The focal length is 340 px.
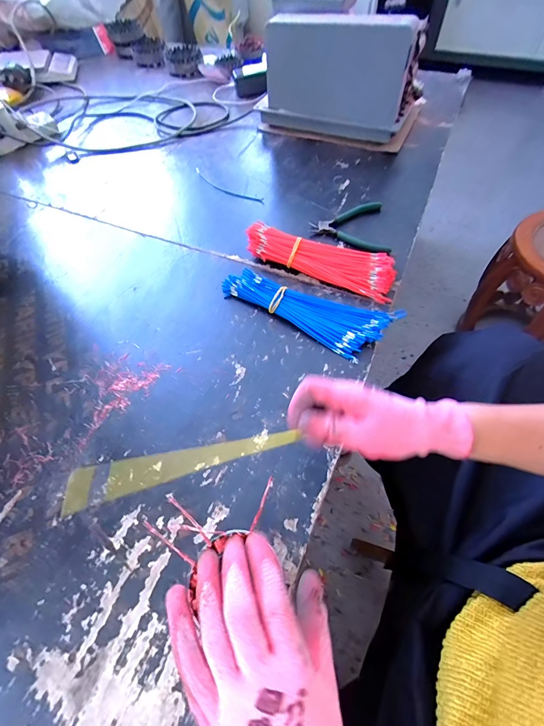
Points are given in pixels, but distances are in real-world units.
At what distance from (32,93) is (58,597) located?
4.171 ft

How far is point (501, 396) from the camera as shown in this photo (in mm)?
427

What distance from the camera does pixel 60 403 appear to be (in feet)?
1.529

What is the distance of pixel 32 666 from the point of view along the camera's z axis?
1.038 feet

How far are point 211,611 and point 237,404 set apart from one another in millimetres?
257

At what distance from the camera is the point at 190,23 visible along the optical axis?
1.681 meters

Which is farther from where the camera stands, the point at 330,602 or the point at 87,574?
the point at 330,602

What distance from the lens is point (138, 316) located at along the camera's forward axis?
53.6 cm

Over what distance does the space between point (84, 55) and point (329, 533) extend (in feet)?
5.408

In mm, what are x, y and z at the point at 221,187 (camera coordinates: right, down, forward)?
(-107, -371, 723)

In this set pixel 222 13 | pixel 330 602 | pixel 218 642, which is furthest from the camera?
pixel 222 13

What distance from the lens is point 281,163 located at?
0.763 m

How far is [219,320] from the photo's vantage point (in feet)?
1.717

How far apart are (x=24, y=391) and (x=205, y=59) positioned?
3.774 ft

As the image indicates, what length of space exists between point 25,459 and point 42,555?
121 millimetres

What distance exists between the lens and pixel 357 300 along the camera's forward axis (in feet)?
1.740

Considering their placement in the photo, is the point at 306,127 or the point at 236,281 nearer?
the point at 236,281

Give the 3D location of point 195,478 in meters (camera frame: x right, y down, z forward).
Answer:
(-0.090, 0.136, 0.401)

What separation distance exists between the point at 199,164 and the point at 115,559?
2.528ft

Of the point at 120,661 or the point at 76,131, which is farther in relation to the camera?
the point at 76,131

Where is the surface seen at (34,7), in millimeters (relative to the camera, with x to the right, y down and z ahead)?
(-738, -1102, 1059)

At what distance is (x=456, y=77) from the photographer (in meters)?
0.883

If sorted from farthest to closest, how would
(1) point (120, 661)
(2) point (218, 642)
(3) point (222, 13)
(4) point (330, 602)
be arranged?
(3) point (222, 13) → (4) point (330, 602) → (1) point (120, 661) → (2) point (218, 642)
